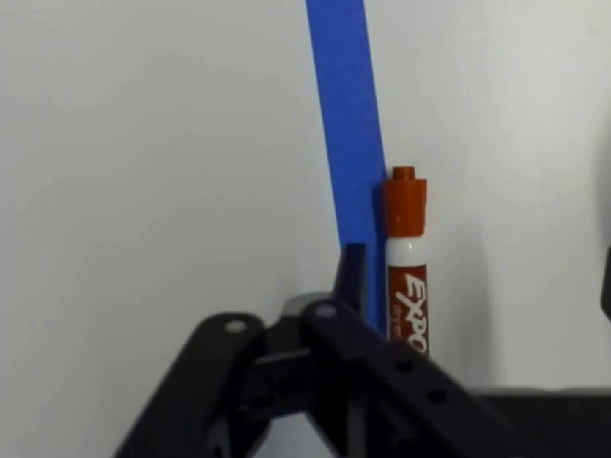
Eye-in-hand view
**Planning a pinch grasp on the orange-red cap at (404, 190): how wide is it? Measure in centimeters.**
approximately 1.7 cm

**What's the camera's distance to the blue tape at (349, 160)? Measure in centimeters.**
approximately 22.3 cm

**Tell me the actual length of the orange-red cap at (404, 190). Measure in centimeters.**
approximately 2.9 cm

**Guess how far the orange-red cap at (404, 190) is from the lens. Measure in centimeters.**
approximately 21.5 cm

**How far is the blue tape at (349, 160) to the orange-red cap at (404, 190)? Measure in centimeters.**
approximately 2.7 cm

